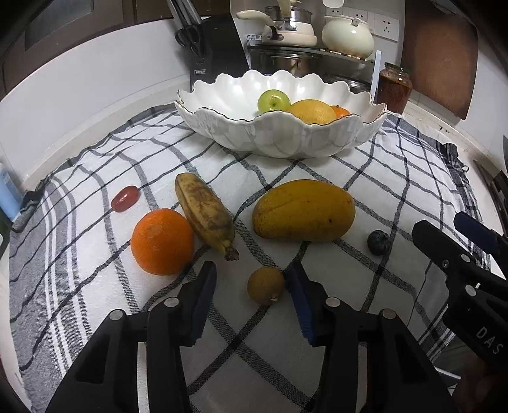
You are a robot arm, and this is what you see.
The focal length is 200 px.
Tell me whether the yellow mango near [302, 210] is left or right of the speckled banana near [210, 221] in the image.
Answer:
Right
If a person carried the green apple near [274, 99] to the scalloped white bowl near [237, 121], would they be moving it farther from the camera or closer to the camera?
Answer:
Closer
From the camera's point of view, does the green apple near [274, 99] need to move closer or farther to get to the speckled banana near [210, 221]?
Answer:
Closer
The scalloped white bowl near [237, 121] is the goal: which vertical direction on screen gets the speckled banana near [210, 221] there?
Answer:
Up
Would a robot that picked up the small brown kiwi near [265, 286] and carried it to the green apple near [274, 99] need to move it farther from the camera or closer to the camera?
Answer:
Farther
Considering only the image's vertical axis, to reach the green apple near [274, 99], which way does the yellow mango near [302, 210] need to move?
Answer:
Up
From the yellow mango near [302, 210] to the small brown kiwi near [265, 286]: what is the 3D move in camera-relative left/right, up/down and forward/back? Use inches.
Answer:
Left 1.0 inches, down 1.7 inches, back 0.7 inches
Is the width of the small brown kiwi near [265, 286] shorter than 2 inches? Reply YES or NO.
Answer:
YES
